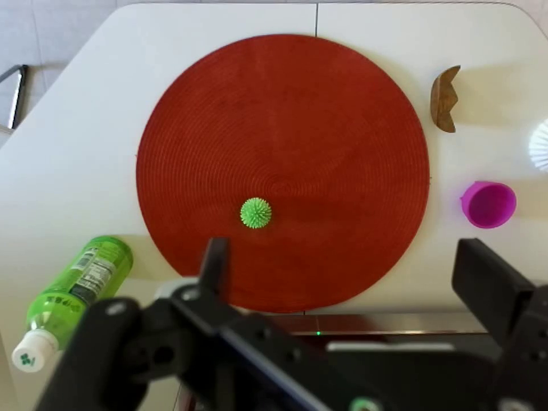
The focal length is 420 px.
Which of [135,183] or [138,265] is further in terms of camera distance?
[138,265]

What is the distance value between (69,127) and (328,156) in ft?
1.072

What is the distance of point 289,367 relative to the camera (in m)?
0.082

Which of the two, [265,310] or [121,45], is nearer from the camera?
[121,45]

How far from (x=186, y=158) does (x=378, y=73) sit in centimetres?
25.5

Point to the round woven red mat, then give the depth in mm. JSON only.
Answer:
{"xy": [282, 125], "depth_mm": 514}

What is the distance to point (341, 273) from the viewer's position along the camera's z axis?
579 mm

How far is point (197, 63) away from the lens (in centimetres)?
49.3

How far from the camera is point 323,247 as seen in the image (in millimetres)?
566

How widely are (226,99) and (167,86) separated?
0.073m

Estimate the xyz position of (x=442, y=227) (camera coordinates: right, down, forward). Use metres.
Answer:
(0.224, 0.029, 0.562)

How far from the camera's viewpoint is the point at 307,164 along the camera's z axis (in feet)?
1.736

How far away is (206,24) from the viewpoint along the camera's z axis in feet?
1.575

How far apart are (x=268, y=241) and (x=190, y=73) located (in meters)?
0.234

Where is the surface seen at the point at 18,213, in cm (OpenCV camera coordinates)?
(-34.4, 1.0, 55.6)

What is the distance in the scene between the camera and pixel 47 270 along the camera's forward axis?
58.3 centimetres

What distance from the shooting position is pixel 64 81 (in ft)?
1.652

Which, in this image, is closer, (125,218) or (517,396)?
(517,396)
